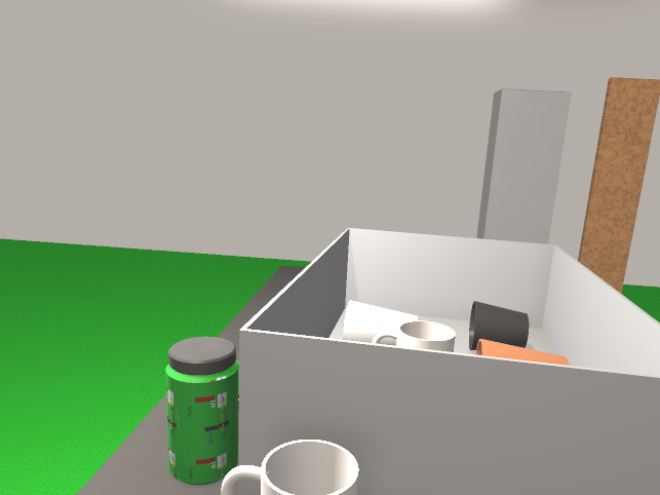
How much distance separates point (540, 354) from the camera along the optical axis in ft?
2.181

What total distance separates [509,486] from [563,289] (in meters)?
0.522

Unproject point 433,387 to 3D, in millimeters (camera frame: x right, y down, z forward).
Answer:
(86, 117, 417)

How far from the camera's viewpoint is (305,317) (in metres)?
0.678

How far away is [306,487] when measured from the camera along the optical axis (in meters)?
0.435

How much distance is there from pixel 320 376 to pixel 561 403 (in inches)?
7.82

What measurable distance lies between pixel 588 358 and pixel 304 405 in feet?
1.524

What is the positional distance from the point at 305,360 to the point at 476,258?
2.059 feet

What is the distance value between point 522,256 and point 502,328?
0.208 meters

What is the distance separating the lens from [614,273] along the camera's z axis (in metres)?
2.328

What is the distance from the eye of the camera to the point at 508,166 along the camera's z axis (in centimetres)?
254.7

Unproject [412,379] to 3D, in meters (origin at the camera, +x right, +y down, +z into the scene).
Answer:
(0.069, 0.111, 0.419)

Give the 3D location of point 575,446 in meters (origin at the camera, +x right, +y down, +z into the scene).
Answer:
(0.201, 0.163, 0.403)

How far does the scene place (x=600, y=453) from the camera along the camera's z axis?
1.312ft

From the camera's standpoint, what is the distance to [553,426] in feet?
1.324

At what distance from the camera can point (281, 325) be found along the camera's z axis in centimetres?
56.1

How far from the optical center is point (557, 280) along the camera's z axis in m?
0.898
